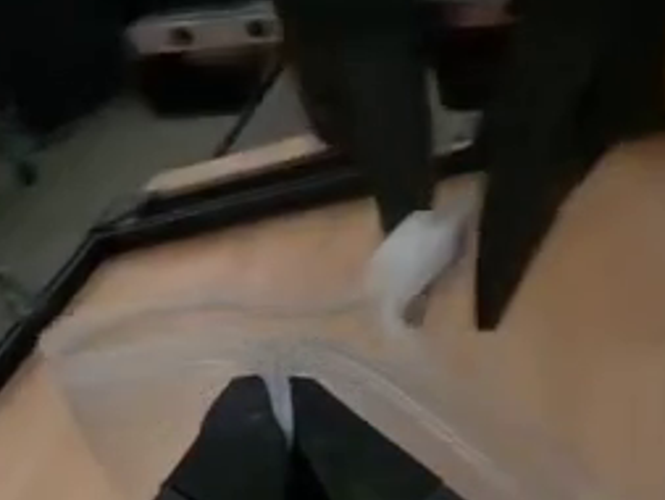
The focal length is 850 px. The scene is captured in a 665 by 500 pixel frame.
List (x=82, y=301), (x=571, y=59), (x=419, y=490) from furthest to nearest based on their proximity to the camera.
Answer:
(x=82, y=301) → (x=571, y=59) → (x=419, y=490)

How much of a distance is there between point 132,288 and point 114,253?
8.7 cm

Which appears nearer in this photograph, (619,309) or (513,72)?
(513,72)

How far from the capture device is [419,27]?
7.67 inches

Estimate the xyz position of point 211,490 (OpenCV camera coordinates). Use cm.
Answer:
(-1.0, 2.1, 7.2)

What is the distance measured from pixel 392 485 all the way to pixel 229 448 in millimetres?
16

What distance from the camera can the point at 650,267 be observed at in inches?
18.82

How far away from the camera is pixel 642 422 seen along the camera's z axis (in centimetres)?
37.9

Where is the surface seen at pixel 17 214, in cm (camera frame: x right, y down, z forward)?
(-140.4, -15.9, 364.0)

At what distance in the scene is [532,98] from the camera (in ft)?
0.582

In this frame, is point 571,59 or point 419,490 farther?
point 571,59

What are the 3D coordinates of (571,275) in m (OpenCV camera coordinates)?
(0.129, 0.014, 0.493)

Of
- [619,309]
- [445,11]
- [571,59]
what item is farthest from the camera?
[619,309]

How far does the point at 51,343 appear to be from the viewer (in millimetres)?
625

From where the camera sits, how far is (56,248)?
10.189 feet

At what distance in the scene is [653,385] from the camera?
0.397 metres

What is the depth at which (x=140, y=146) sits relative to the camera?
12.905ft

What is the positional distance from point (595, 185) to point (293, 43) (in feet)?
1.343

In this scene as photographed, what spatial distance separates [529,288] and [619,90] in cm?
32.3

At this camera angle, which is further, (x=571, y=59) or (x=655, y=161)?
(x=655, y=161)

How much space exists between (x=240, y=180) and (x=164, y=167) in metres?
2.813

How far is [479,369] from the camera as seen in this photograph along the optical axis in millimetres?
444

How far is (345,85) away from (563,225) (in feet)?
1.216
